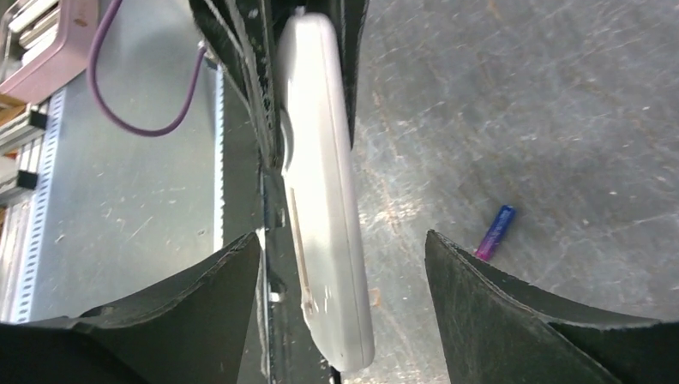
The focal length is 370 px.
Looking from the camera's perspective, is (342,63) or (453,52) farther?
(453,52)

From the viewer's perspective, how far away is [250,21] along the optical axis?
0.377ft

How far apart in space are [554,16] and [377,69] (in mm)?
150

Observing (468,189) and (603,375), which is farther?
(468,189)

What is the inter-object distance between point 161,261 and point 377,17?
352 millimetres

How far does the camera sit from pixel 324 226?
125mm

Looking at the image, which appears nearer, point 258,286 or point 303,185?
point 303,185

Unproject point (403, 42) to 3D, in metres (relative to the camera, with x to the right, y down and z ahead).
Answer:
(0.061, -0.142, 0.350)

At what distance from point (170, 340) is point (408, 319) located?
239 millimetres

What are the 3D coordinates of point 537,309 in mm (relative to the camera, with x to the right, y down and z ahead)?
(39, 23, 72)

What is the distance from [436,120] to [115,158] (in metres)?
0.44

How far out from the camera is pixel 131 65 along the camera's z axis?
1.821 ft

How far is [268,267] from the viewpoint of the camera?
13.79 inches

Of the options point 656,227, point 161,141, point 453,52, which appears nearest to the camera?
point 656,227

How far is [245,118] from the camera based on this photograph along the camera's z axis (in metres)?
0.41

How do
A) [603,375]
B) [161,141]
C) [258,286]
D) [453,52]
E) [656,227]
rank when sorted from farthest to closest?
[161,141]
[258,286]
[453,52]
[656,227]
[603,375]

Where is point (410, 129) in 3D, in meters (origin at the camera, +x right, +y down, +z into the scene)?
(0.062, -0.055, 0.324)

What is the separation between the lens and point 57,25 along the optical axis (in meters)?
0.56

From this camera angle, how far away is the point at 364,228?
1.050 feet

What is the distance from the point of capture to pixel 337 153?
0.12 meters

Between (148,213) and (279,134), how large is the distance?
0.39 m

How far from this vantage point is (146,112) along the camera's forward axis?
0.51 m

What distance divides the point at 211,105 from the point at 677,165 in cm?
43.7
